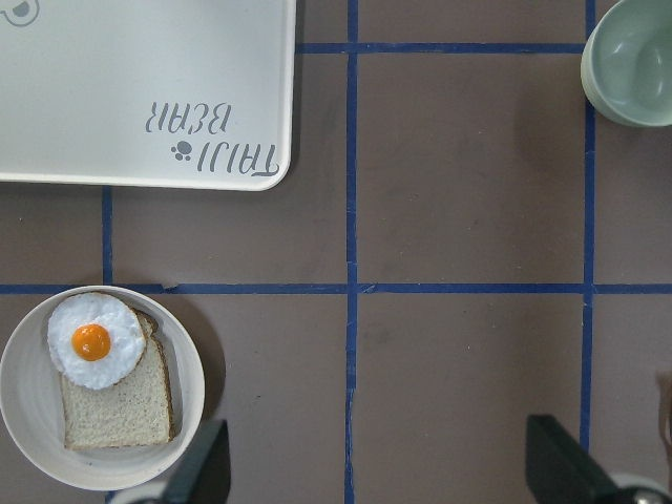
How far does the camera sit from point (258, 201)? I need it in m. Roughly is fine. 0.49
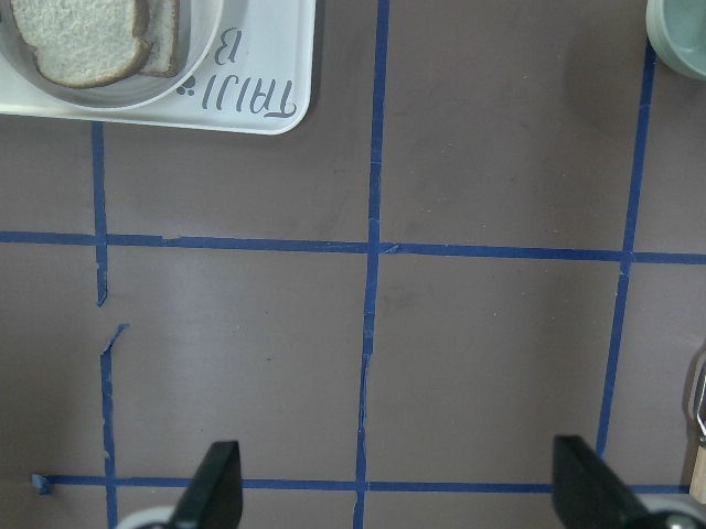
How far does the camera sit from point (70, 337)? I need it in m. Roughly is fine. 0.47
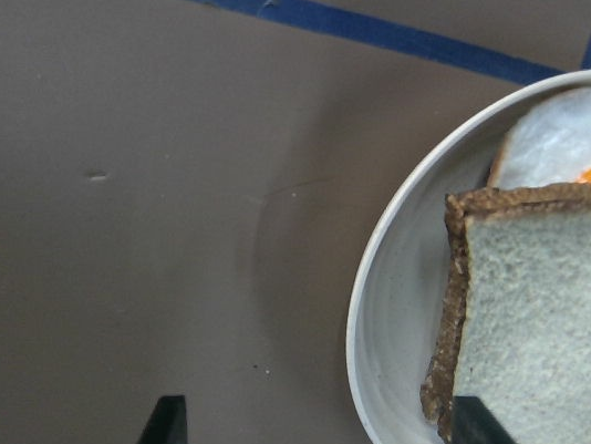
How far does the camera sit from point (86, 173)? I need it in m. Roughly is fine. 0.18
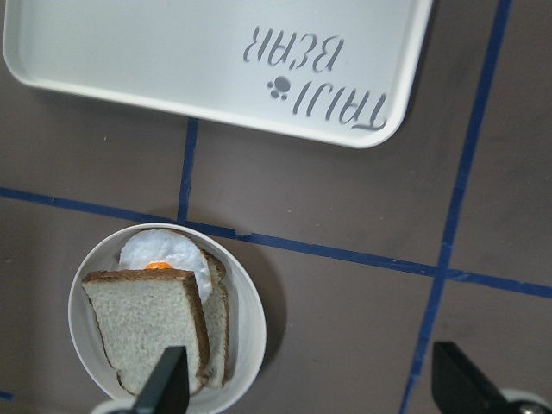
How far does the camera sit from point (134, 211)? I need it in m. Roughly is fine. 0.40
